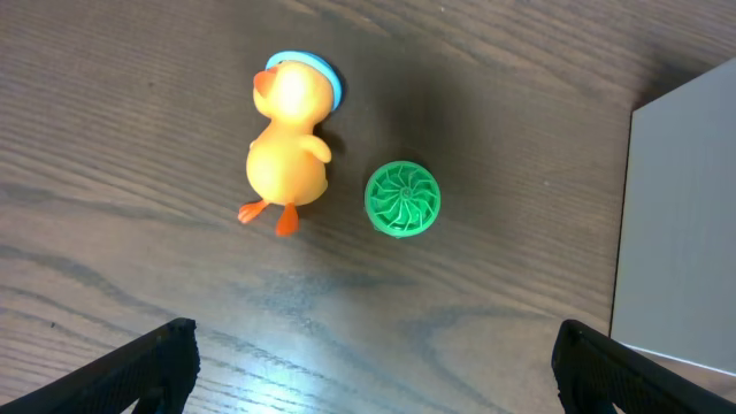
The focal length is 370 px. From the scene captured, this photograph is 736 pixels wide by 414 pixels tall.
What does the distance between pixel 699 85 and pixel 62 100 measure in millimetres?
442

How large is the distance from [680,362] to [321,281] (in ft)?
0.897

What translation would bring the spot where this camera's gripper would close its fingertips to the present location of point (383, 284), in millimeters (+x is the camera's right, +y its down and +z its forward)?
(10, 21, 172)

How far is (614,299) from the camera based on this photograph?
0.278 meters

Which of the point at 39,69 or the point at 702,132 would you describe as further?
the point at 39,69

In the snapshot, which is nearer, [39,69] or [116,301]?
[116,301]

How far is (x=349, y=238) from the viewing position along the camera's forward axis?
27.0cm

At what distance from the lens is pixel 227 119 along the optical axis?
277mm

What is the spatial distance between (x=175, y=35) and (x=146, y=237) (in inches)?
6.12

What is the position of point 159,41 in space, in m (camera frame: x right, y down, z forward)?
(-0.161, -0.126, 0.282)

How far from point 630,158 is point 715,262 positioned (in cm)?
11.4

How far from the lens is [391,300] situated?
0.266m

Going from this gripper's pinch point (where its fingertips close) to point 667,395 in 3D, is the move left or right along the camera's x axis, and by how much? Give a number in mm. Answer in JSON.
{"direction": "right", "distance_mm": 51}

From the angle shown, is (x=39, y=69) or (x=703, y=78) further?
(x=39, y=69)

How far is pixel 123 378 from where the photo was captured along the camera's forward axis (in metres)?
0.070

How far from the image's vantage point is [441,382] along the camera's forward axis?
0.851 ft

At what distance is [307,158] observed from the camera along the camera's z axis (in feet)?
0.762

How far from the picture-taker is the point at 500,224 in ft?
0.925

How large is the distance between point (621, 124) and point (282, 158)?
27.4 cm

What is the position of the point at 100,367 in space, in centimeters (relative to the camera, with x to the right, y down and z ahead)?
(-5.0, 2.9, 6.8)

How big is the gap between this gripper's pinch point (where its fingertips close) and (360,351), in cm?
17.6

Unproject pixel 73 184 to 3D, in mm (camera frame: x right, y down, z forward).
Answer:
(-209, -17, 259)

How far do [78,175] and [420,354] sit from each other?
0.890ft

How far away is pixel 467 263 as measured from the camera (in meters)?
0.275

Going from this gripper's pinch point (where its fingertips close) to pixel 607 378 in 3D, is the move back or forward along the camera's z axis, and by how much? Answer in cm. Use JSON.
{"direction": "back", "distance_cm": 1.8}
